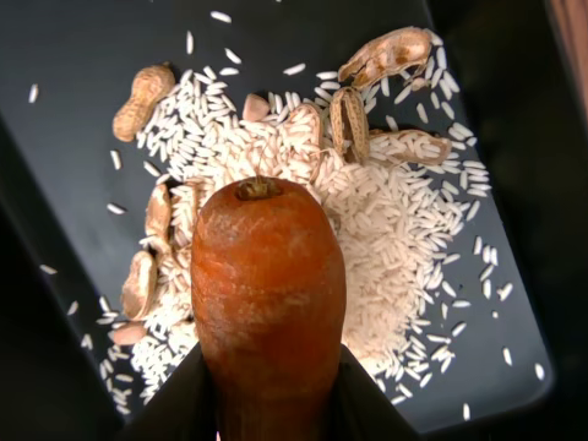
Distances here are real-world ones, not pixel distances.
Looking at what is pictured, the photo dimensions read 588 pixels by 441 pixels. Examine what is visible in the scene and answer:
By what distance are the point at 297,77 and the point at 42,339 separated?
13.8cm

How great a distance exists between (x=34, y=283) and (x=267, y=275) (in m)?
0.132

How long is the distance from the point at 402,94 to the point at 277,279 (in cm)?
8.9

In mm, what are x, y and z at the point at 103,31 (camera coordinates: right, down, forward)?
(-64, -64, 130)

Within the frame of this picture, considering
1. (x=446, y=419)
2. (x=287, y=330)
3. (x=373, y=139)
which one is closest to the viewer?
(x=287, y=330)

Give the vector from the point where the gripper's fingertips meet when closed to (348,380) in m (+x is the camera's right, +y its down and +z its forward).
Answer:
(0.016, -0.004, -0.021)

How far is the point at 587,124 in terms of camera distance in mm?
90

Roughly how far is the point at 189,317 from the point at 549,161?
125 millimetres

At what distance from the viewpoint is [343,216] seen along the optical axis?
0.437 feet

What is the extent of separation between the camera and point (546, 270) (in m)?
0.127

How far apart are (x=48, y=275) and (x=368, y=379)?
0.443 feet

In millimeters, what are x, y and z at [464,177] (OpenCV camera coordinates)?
(55, -14, 132)

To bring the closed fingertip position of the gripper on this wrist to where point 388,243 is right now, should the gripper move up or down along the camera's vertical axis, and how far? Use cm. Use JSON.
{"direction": "up", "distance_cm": 2.6}

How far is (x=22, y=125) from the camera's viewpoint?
139 millimetres

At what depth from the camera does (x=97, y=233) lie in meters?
0.146

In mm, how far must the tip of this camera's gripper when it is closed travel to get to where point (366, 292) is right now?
57

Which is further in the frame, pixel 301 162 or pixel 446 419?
pixel 446 419

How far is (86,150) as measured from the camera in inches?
5.50

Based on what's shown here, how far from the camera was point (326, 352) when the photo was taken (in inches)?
2.79

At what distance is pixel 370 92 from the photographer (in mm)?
129

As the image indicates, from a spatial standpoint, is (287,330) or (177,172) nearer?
(287,330)

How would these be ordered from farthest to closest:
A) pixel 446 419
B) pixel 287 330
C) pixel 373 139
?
pixel 446 419 > pixel 373 139 > pixel 287 330

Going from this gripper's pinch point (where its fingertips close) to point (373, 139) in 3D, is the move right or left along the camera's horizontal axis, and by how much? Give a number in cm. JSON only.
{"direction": "right", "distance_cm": 3.2}

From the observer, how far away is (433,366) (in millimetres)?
148

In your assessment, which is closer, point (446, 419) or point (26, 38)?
point (26, 38)

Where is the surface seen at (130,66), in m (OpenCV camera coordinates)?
(-0.056, -0.052, 0.132)

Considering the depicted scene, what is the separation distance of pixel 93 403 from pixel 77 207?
0.082 m
